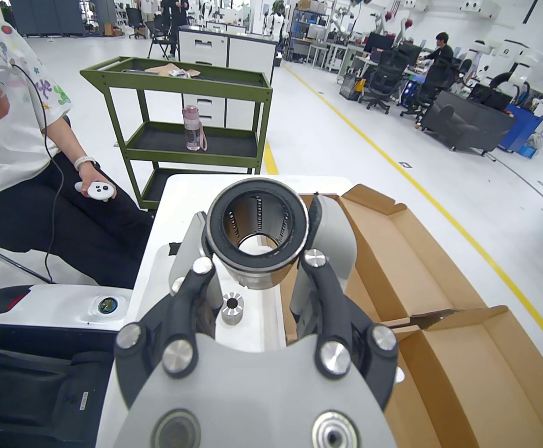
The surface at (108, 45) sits 12ft from the camera.
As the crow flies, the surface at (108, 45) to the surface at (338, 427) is 21ft.
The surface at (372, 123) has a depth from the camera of 10ft.
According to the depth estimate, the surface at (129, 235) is 2ft from the camera.
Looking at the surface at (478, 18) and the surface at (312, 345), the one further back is the surface at (478, 18).
